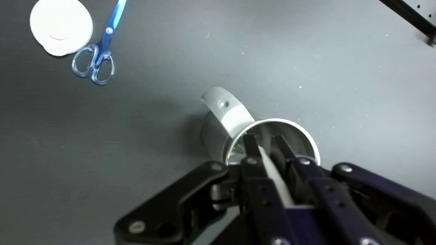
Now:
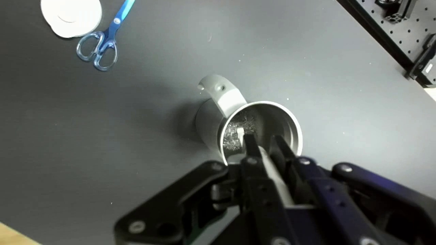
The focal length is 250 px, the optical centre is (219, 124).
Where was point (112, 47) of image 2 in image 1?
[108, 58]
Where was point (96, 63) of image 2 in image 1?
[93, 78]
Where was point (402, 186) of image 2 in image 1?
on the gripper
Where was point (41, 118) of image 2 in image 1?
[47, 142]
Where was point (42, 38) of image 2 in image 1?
[36, 60]
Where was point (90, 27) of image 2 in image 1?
[83, 41]
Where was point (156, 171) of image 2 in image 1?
hidden
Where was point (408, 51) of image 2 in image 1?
[428, 15]
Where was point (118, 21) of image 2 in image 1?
[110, 31]
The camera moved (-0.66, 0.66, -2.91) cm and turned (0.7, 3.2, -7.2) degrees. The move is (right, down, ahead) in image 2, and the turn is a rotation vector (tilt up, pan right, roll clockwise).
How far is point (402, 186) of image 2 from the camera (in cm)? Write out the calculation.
In image 1: it moves with the camera, so can't triangulate
Depth ≈ 10.7 cm
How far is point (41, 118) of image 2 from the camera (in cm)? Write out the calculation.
In image 1: (47, 142)
Lens distortion: small
Without the rotation = (47, 142) rotated by (-0.7, -3.2, 7.2) degrees = (24, 122)
Parallax in x = 24 - 41 = -17 px
Pixels from centre = 24 - 219 = -195 px
Depth = (focal length · move right - pixels from centre · move ahead) / parallax = (250 · (-0.66) - (-195) · (-2.91)) / (-17) = (-165 - 567.45) / (-17) = -732.45 / (-17) = 43.1 cm
